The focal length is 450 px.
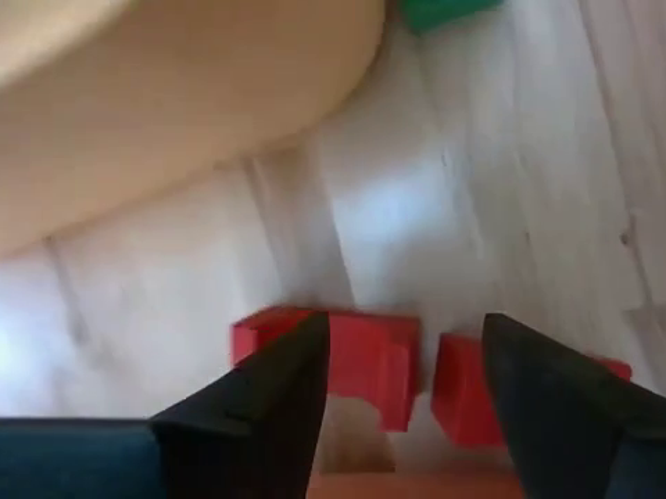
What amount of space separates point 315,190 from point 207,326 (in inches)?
2.88

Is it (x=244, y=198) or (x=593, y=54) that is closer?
(x=593, y=54)

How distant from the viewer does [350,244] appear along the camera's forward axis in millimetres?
169

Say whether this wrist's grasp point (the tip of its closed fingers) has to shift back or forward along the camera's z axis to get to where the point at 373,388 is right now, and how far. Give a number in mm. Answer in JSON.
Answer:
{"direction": "forward", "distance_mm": 45}

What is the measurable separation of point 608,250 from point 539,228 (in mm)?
24

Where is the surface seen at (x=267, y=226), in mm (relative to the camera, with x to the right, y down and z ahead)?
(-25, -9, 177)

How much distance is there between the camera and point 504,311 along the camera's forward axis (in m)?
0.155

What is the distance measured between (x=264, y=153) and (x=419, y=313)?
0.277ft

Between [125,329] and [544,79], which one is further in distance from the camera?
[125,329]

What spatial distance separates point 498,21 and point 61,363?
231mm

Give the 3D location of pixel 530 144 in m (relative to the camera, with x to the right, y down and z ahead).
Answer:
(0.067, -0.035, 0.147)

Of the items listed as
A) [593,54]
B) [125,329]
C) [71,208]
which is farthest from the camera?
[125,329]

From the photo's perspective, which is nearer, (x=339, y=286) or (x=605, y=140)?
(x=605, y=140)

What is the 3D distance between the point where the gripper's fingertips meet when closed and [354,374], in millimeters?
54

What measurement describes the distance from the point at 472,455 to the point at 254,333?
92 millimetres

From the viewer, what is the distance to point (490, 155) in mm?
151

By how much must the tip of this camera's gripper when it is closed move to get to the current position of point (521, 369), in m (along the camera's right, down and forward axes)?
(0.016, 0.002, -0.029)

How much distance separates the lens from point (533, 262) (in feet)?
0.495

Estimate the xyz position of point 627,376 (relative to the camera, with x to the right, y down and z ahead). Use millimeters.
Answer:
(101, 43, 145)

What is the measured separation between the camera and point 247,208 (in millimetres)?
179

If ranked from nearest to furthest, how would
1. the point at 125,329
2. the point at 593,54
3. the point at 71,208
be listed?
the point at 593,54, the point at 71,208, the point at 125,329

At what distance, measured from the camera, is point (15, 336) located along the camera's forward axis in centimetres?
21.9

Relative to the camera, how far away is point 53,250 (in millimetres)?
207

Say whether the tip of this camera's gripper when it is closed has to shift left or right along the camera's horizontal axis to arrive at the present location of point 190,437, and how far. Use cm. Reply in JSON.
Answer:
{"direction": "left", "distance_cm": 3.2}

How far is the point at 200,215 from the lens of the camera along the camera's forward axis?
0.185 meters

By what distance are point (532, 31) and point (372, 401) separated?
135mm

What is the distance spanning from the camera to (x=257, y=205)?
0.177 meters
